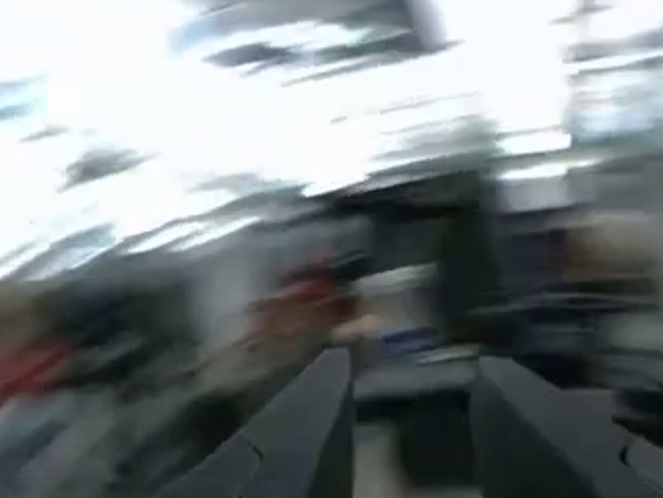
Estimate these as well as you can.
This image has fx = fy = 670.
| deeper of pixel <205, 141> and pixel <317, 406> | pixel <205, 141> |
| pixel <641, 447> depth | 0.2 ft |
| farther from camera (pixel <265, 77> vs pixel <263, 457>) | pixel <265, 77> |
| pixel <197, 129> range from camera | 10.5 ft |
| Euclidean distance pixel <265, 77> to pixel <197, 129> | 1.3 ft |
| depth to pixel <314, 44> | 10.3 ft |
